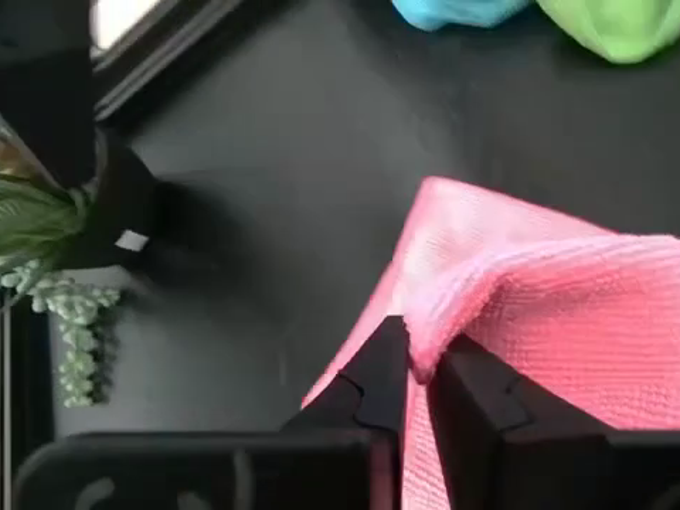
[INFO] point (349, 295) depth from viewpoint: 0.243 m.
[INFO] farther from lens, point (332, 352) or point (230, 220): Point (230, 220).
[INFO] distance from point (349, 295) to point (393, 438): 0.187 m.
[INFO] point (57, 284) depth from viewpoint: 0.314 m.
[INFO] range delta point (230, 146) minus point (357, 207): 0.068 m.
[INFO] point (230, 146) / point (57, 284) distance: 0.145 m.
[INFO] measured depth of point (393, 438): 0.056 m.
